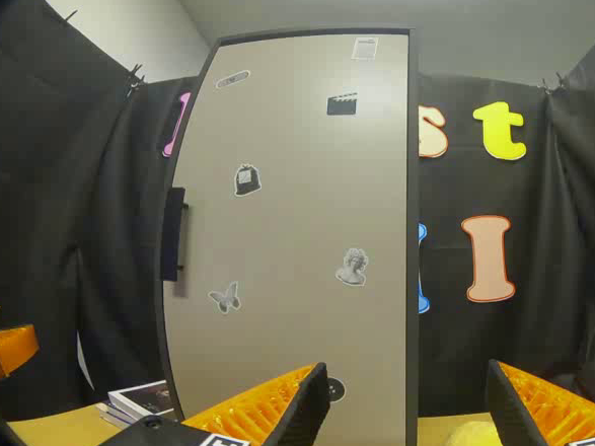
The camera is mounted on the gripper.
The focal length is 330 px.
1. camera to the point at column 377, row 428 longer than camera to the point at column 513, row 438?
Yes.
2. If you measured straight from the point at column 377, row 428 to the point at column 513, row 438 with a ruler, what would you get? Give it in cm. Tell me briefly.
Roughly 36.8 centimeters.
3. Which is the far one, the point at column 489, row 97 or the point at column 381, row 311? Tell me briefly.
That would be the point at column 489, row 97.
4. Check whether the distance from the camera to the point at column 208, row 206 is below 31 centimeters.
No.
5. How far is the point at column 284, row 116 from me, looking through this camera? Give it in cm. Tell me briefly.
Looks like 46.7 centimeters.
